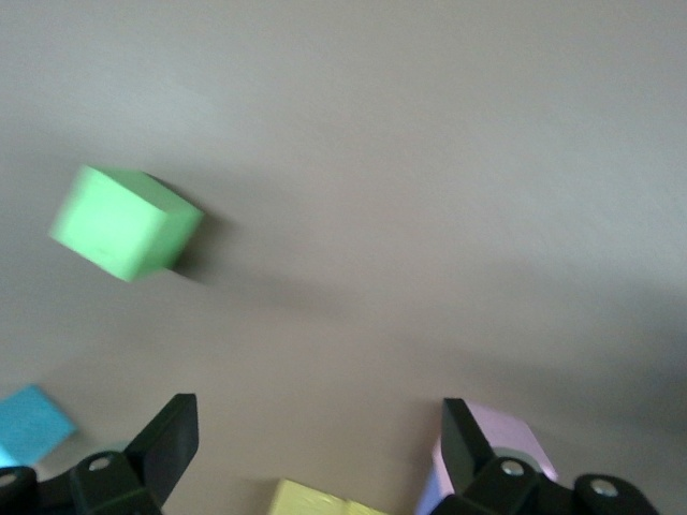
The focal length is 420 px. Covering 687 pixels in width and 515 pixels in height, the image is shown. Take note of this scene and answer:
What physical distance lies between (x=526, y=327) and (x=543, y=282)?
39 mm

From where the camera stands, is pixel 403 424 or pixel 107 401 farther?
pixel 107 401

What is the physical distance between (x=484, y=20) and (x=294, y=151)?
16.8 cm

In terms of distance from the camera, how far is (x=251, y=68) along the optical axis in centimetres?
31.8

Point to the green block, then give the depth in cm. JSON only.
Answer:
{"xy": [123, 222], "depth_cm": 28.9}

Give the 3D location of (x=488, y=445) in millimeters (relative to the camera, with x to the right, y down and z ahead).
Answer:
(41, 53, 118)

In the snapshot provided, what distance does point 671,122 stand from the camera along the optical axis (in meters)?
0.298

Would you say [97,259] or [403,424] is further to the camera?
[403,424]

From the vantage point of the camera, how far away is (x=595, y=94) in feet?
0.983

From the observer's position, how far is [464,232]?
326 mm

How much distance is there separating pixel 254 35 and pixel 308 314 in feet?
0.729

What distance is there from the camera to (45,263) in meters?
0.364

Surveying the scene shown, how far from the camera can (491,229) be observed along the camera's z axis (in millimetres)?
323

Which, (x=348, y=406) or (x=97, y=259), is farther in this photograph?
(x=348, y=406)

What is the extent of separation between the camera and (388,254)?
0.334 metres

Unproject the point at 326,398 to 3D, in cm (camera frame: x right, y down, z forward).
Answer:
(-1.7, 11.9, 36.1)

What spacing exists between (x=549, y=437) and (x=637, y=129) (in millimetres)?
253

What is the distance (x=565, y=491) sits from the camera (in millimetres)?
103

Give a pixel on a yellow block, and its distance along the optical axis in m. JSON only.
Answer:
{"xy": [322, 499], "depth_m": 0.368}
